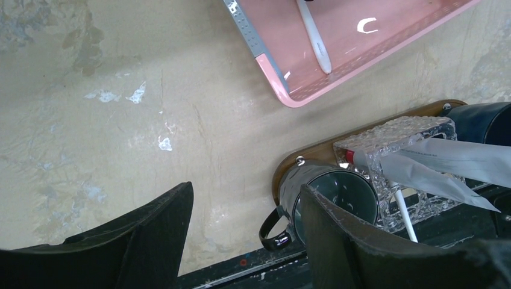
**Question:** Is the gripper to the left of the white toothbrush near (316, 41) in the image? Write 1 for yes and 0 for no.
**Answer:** 1

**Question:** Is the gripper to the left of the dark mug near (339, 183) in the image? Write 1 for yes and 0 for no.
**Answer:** 1

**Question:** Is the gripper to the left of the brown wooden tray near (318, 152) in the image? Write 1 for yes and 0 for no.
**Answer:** 1

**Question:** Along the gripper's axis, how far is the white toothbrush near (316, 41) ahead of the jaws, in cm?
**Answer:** 24.7 cm

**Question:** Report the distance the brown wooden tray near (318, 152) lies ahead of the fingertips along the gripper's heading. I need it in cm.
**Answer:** 13.7 cm

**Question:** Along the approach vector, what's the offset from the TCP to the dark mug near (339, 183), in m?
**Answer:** 0.077 m

